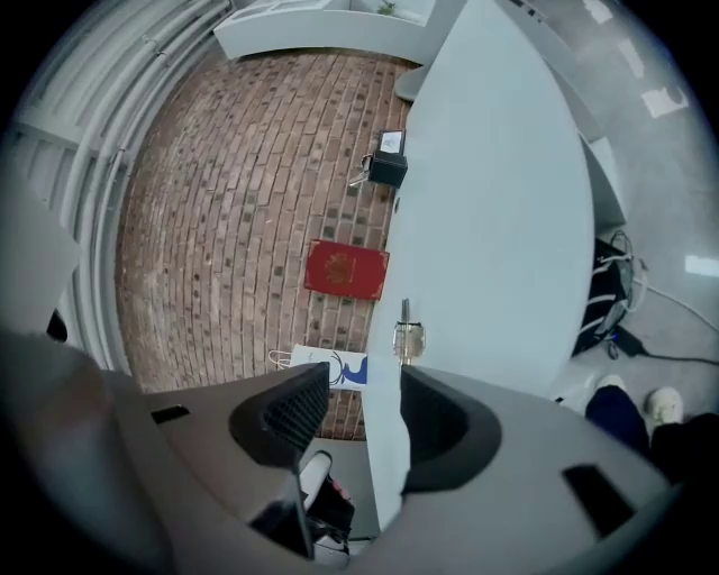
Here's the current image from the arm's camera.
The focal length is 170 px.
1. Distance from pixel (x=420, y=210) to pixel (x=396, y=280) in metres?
around 0.192 metres
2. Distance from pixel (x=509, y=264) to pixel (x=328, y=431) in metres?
around 1.072 metres
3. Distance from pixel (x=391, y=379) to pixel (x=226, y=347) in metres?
around 0.756 metres
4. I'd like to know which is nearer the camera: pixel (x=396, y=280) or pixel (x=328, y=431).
pixel (x=396, y=280)
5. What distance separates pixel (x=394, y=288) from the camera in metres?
around 0.455 metres
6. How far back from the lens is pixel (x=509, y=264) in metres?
around 0.131 metres
